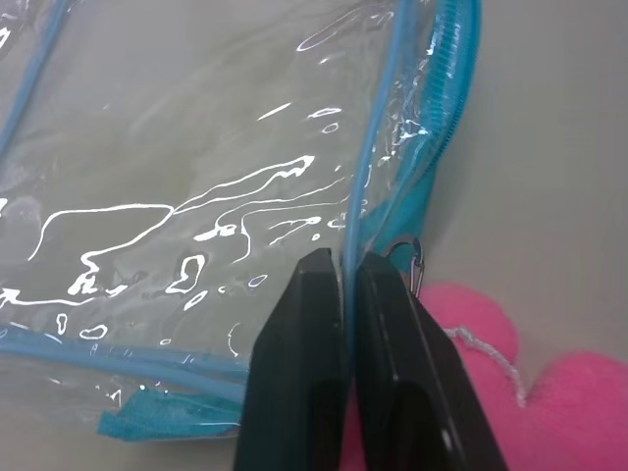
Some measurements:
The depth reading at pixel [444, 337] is 6.7 cm.
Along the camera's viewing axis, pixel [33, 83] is 20.4 cm out.
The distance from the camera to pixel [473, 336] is 11.1 cm.
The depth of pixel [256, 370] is 6.4 cm.
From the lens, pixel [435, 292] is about 12.3 cm away.
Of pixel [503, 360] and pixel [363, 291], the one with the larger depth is pixel [503, 360].
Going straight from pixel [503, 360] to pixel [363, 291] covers 5.8 cm.
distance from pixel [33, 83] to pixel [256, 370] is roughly 22.4 cm
